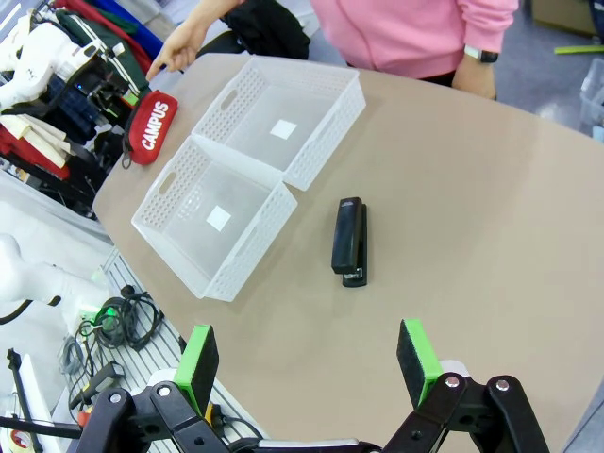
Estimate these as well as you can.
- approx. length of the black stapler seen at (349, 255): 119 mm
